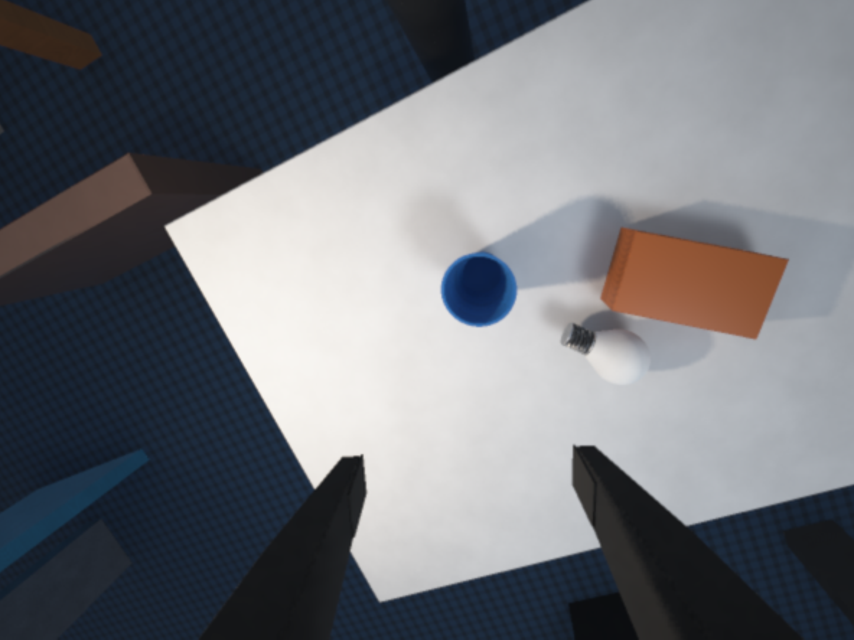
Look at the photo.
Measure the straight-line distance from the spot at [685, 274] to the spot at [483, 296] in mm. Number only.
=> 186
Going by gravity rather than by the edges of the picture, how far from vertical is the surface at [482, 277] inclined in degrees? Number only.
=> 90
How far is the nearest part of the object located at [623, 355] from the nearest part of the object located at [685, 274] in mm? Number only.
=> 21
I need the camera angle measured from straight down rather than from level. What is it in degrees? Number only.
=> 20
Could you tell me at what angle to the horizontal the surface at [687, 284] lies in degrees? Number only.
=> 0
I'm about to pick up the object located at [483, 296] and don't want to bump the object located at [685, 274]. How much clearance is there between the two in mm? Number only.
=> 97
